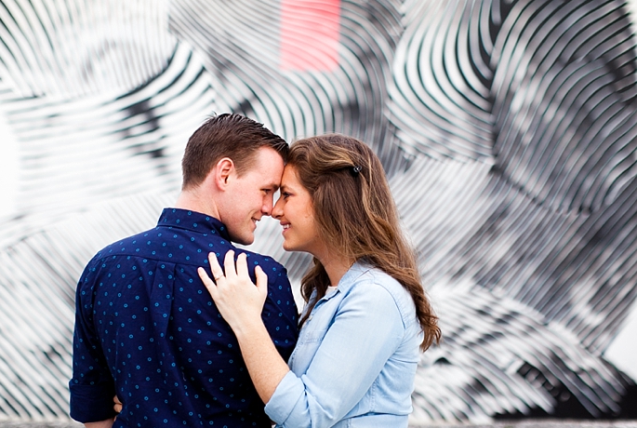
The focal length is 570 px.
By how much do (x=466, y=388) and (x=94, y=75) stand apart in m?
3.18

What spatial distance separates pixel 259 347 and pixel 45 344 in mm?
2957

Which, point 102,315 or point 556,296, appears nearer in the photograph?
point 102,315

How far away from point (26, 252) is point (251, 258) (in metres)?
2.89

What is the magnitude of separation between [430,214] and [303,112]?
1083 millimetres

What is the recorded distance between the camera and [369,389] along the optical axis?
1442 millimetres

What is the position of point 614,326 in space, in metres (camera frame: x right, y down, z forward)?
(1.96, 0.74, 3.86)

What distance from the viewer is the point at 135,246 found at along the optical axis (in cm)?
138

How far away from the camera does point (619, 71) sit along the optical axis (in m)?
3.86

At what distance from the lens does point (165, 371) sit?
132cm

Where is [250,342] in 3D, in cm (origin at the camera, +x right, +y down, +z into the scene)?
(-15, 29, 129)

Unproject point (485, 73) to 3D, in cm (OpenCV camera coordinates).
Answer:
(111, -93, 383)

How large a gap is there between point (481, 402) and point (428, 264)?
95cm

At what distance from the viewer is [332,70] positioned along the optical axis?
3774 mm

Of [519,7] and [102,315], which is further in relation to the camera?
[519,7]

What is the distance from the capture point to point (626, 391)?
3.81m

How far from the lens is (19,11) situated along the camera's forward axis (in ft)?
12.1

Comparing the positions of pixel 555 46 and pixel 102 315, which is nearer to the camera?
pixel 102 315

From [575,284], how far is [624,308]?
0.37 metres

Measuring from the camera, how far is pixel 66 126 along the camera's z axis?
3710mm

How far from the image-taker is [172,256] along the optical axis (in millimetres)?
1362
